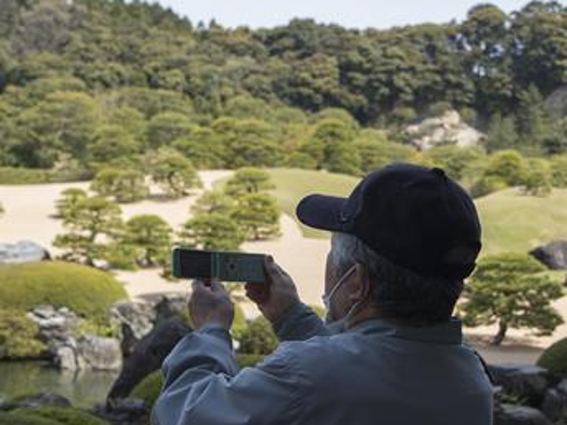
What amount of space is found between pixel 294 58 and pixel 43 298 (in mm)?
34473

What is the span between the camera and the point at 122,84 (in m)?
47.1

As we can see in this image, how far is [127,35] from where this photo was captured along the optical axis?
51.2m

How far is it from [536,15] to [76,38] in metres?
20.0

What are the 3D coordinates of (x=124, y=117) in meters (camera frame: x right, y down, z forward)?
(-5.30, -3.16, 37.18)

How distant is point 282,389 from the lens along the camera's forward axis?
1.59 meters

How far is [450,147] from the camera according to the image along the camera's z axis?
38.6 metres

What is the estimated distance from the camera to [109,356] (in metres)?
16.3

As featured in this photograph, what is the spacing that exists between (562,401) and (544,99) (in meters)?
40.4

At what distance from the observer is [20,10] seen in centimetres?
5319

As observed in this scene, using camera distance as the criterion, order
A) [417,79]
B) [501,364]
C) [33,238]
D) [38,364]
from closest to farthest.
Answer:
[501,364]
[38,364]
[33,238]
[417,79]

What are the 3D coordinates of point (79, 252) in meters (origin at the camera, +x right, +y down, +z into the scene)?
(-4.35, 0.86, 23.67)

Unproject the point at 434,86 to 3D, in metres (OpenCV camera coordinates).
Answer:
(6.26, -5.26, 47.98)

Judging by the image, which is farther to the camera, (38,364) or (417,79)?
(417,79)

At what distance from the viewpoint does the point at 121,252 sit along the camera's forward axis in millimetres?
22972

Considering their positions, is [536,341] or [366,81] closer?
[536,341]

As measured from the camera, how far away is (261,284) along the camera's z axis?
185 cm

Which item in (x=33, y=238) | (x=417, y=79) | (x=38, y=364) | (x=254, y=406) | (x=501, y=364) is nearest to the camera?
(x=254, y=406)

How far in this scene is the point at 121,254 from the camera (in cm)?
2294

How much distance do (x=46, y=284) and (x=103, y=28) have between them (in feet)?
116

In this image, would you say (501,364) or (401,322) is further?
(501,364)

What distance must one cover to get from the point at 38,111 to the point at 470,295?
75.6ft

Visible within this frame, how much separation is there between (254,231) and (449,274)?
23.5 meters
